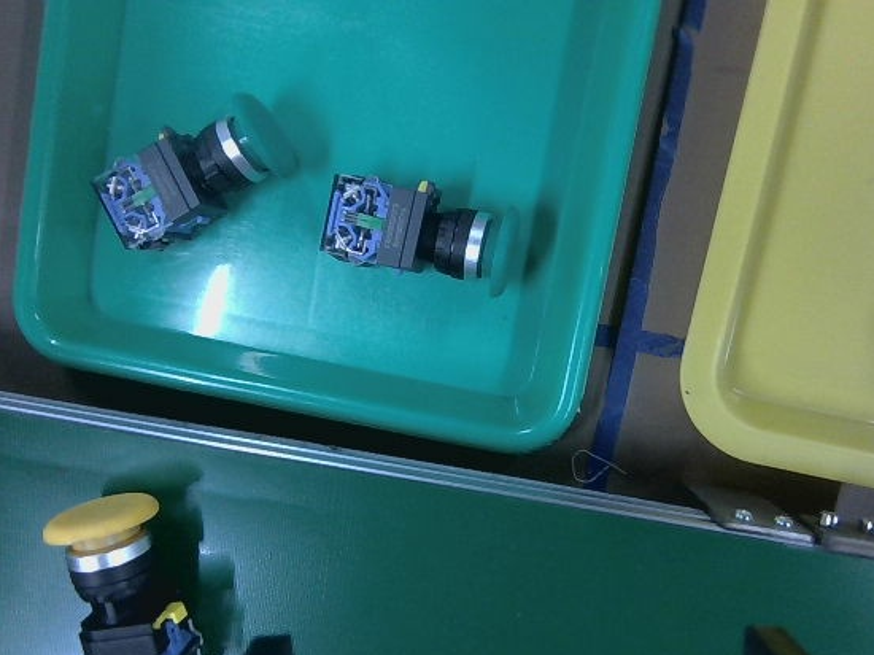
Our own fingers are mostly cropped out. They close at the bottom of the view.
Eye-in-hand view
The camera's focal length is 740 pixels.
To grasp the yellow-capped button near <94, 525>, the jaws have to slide left.
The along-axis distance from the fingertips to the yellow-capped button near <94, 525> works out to 0.096 m.
